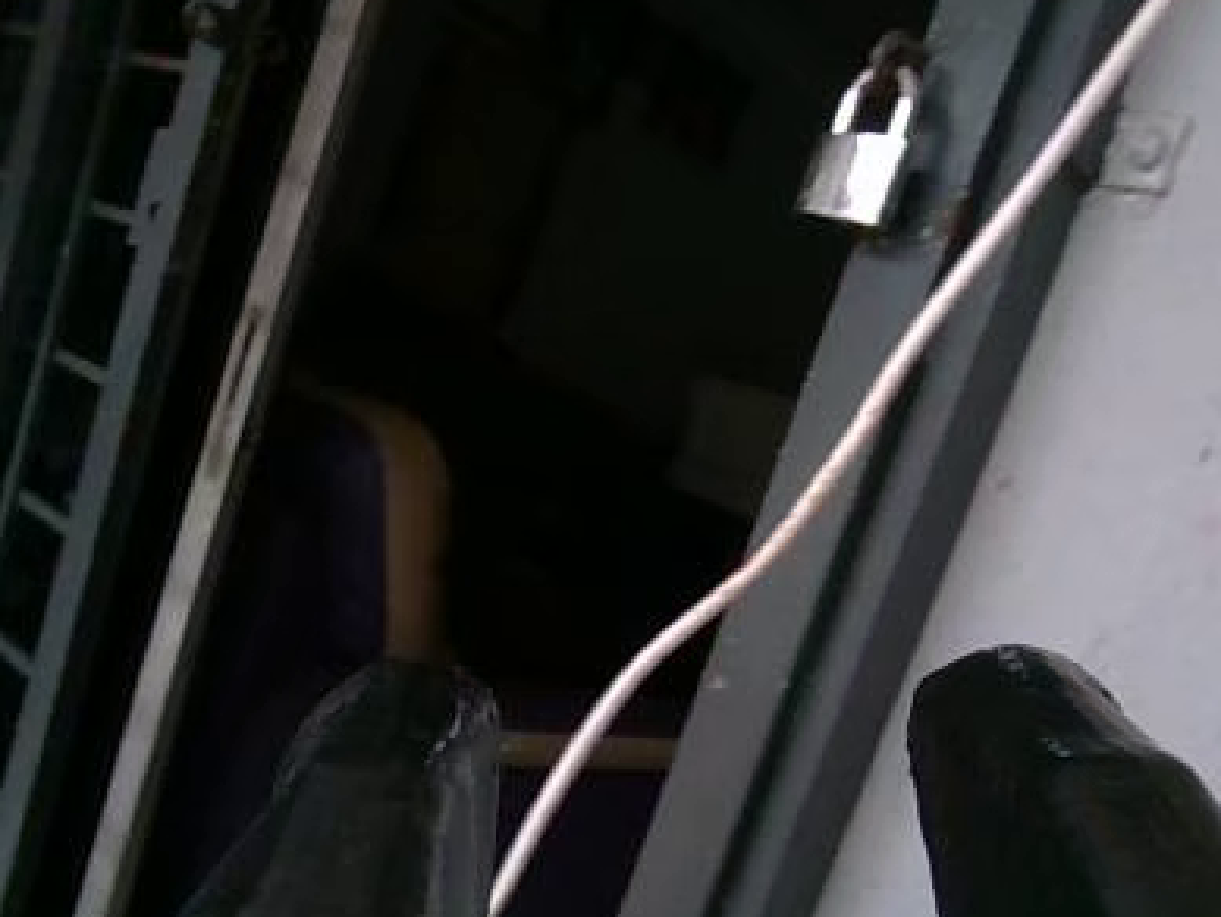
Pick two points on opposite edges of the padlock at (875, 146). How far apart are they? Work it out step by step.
Actual size ≈ 3.8 cm
Endpoints: (831, 132), (905, 157)
Apparent size = √((905 - 831)² + (157 - 132)²) = 78 px
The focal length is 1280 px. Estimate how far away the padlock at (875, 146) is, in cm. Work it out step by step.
Distance from the camera = focal length · actual size / apparent size = 1280 · 3.8 / 78 = 62.4 cm
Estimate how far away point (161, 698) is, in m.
1.293
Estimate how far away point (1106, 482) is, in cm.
61.0
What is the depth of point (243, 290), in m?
1.250
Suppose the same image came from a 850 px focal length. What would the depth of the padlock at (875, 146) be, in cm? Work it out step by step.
Distance from the camera = focal length · actual size / apparent size = 850 · 3.8 / 78 = 41.4 cm
